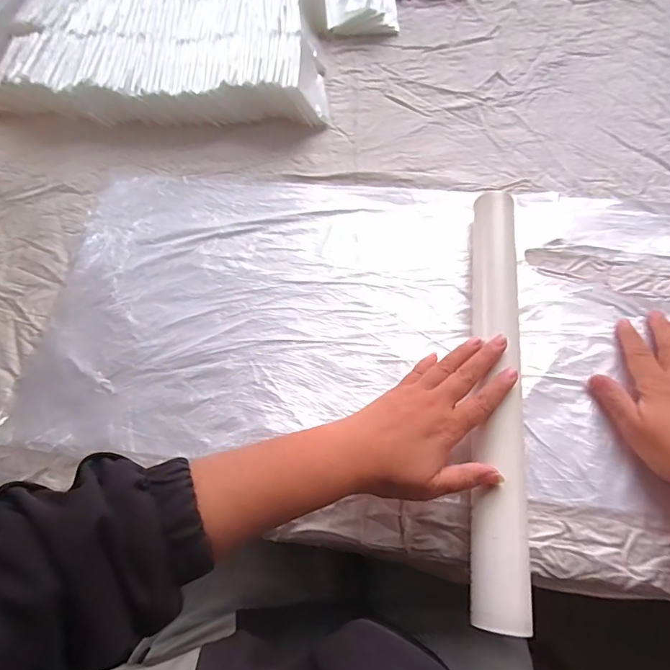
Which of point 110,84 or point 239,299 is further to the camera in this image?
point 110,84

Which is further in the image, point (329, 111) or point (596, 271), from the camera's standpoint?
point (329, 111)

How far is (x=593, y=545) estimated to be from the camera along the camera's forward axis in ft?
1.090

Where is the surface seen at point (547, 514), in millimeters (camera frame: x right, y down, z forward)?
(164, 138, 342)

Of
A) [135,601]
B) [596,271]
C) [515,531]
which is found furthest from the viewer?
[596,271]

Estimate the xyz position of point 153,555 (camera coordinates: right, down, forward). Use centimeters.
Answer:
(-9.6, 11.6, 23.7)

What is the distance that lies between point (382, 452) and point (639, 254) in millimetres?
332

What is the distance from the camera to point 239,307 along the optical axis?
433mm

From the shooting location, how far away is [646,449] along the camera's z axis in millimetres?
332

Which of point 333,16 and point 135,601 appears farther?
point 333,16

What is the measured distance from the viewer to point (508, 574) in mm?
297

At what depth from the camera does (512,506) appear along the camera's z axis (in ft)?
1.031

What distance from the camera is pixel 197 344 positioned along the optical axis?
416 mm

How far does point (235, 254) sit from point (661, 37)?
612 millimetres

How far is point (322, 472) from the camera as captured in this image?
0.951 feet

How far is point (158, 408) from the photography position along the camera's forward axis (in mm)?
392

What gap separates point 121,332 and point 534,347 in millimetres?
386

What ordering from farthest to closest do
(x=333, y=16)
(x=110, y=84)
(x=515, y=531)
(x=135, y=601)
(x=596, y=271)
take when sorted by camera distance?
(x=333, y=16) > (x=110, y=84) > (x=596, y=271) > (x=515, y=531) > (x=135, y=601)

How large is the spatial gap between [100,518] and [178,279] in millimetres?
272

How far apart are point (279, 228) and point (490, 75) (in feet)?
1.114

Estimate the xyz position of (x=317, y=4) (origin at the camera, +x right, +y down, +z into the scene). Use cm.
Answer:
(-2.3, -42.2, 55.2)

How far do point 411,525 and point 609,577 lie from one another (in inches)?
5.80

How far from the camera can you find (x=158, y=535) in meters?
0.242
